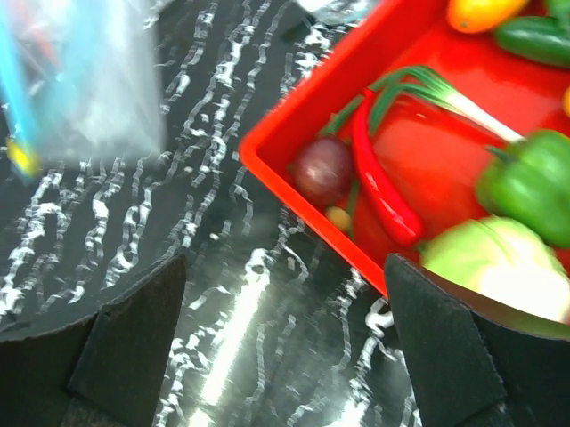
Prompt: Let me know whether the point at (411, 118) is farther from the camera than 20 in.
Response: no

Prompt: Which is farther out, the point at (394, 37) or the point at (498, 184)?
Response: Given the point at (394, 37) and the point at (498, 184), the farther one from the lens is the point at (394, 37).

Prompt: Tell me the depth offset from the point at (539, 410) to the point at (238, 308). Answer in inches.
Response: The front-to-back separation from the point at (539, 410) back to the point at (238, 308) is 11.5 in.

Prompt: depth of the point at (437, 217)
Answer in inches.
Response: Along the camera's viewing axis, the point at (437, 217) is 13.0 in out.

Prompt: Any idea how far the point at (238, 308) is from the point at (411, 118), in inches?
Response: As the crow flies, the point at (238, 308) to the point at (411, 118) is 10.4 in.

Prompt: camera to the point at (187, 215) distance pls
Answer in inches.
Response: The depth of the point at (187, 215) is 15.5 in.

